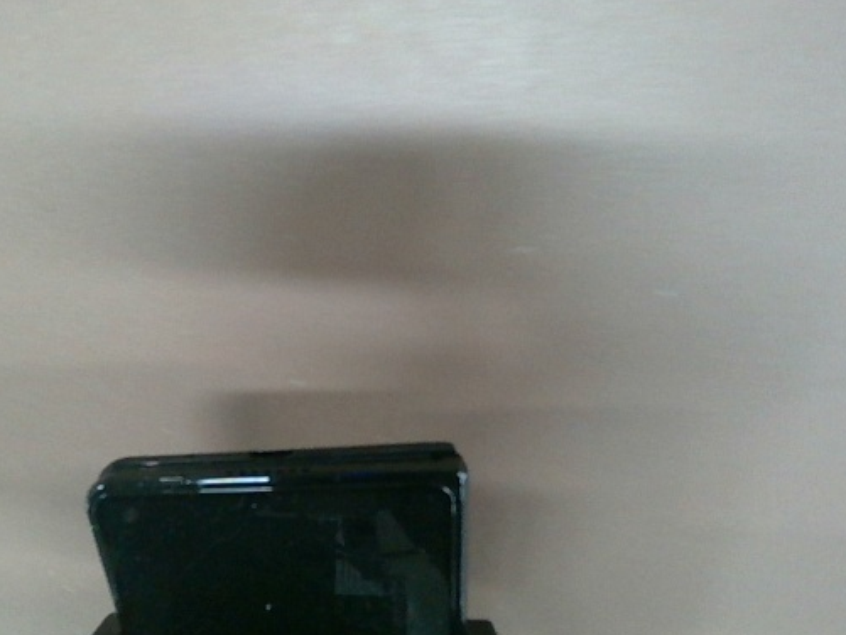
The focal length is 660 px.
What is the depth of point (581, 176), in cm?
15.0
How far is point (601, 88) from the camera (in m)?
0.14
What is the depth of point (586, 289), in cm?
16.0
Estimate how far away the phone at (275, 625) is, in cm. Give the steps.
True span: about 6.9 cm
Edge pixels: (122, 625), (456, 625)
Span in the image = 456 - 122 = 334 px
Distance from the camera = focal length * true span / span in the image = 660 * 6.9 / 334 = 13.6 cm
